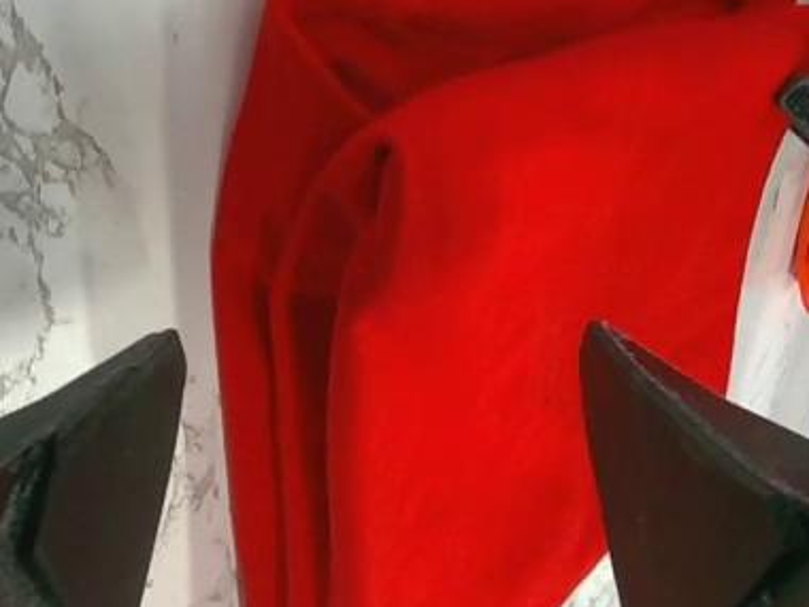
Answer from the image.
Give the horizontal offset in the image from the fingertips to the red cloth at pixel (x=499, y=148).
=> 25 millimetres right
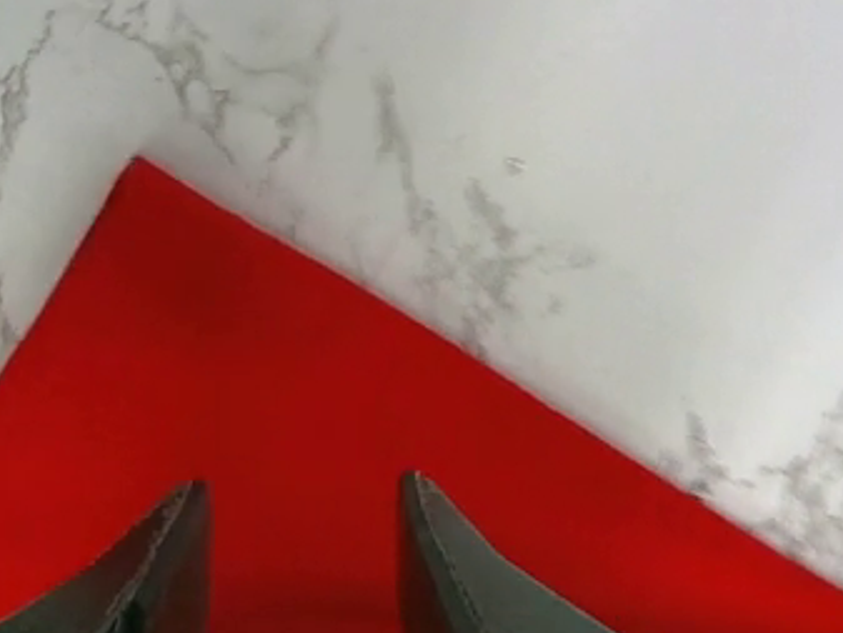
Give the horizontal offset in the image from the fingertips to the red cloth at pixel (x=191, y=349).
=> 21 millimetres left
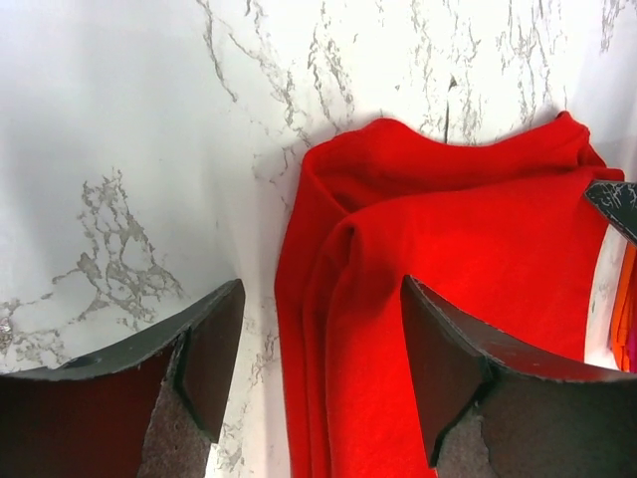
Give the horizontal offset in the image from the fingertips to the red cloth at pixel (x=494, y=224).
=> 86 millimetres right
